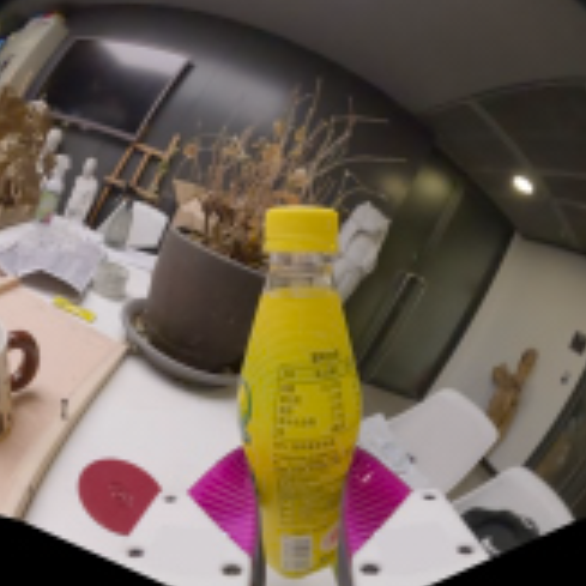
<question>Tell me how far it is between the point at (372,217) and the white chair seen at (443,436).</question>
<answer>Approximately 65.5 in</answer>
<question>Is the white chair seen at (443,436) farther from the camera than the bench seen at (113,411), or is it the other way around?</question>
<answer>The white chair</answer>
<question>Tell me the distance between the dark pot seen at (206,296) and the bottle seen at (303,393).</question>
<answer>Approximately 14.7 in</answer>
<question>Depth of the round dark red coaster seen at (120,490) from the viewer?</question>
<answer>Approximately 8.6 in</answer>
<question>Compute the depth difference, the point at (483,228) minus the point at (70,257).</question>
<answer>Approximately 105.7 in</answer>
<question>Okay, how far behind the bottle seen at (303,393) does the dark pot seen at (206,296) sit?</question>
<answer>Approximately 13.8 in</answer>
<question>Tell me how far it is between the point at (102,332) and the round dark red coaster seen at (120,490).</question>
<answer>Approximately 12.5 in</answer>
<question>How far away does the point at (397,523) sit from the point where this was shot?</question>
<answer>Approximately 2.9 in</answer>
